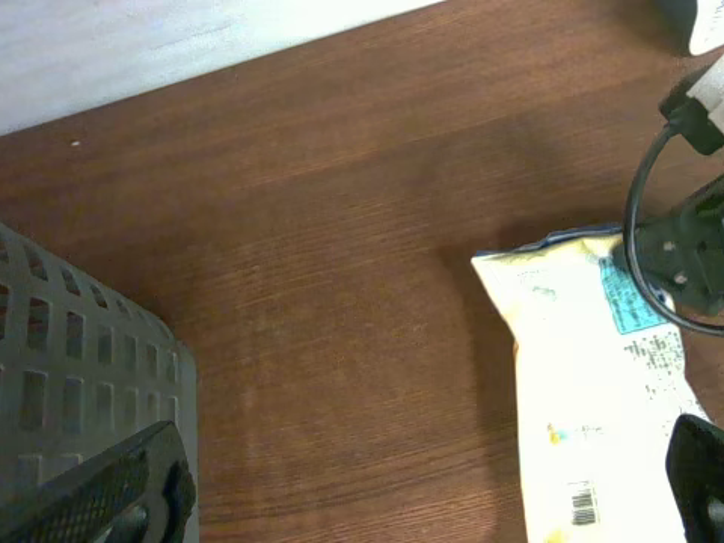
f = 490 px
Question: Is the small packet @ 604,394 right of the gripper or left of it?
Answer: right

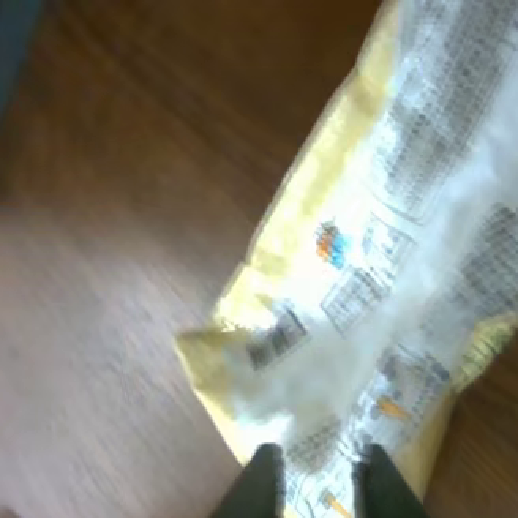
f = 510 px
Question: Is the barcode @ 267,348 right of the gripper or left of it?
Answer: left

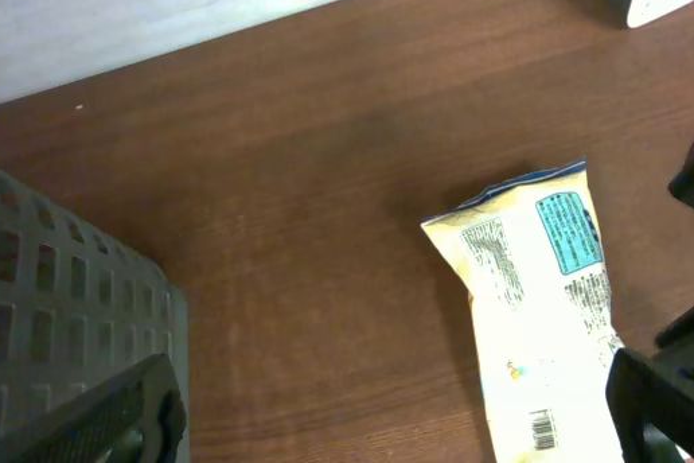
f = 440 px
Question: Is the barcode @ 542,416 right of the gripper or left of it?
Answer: right

